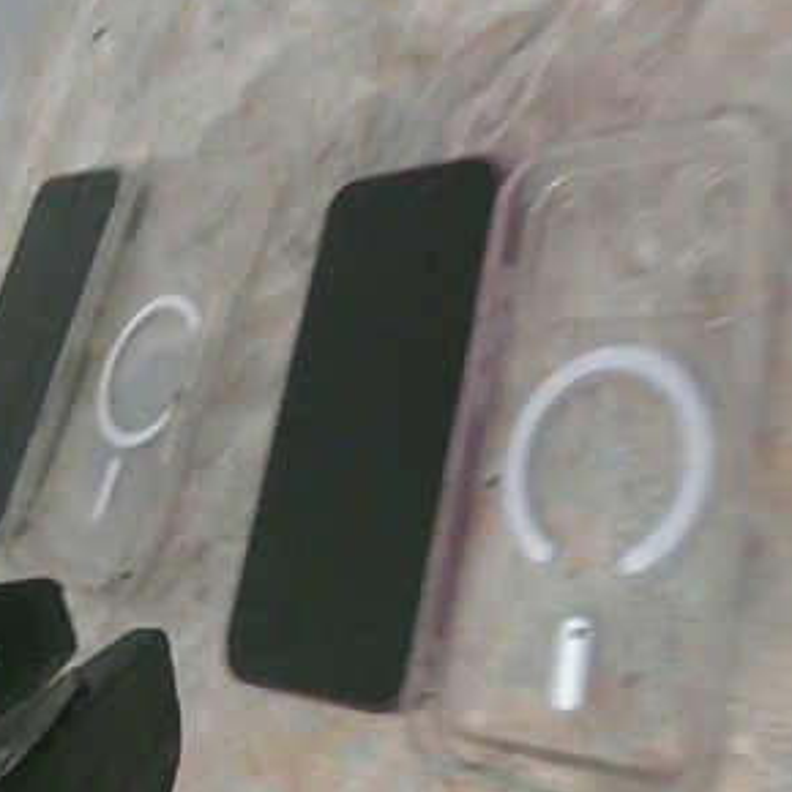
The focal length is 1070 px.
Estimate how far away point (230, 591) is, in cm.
30.4
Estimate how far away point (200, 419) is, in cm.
34.1
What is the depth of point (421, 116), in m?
0.34
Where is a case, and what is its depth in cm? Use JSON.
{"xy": [574, 648], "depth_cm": 23.4}
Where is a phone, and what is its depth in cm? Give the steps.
Pixel: (331, 574)
Opposite edges: (310, 693), (409, 170)
Size in the image = sqrt((409 - 310)**2 + (693 - 170)**2) = 532 px
True size ~ 14.4 cm
Depth = focal length * true size / size in the image = 1070 * 14.4 / 532 = 29.0 cm
